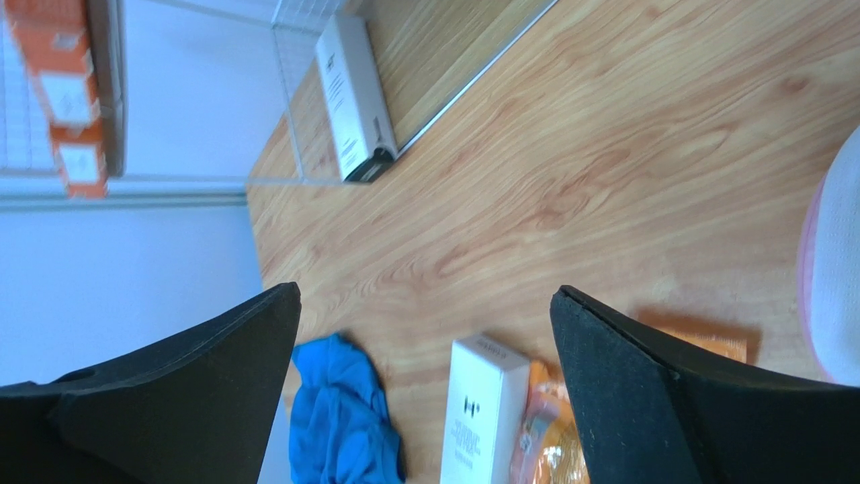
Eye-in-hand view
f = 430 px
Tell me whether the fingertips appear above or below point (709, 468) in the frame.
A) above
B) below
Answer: A
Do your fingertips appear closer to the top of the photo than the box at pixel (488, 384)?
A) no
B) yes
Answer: B
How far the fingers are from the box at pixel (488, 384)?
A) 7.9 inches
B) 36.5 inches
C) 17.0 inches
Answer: A
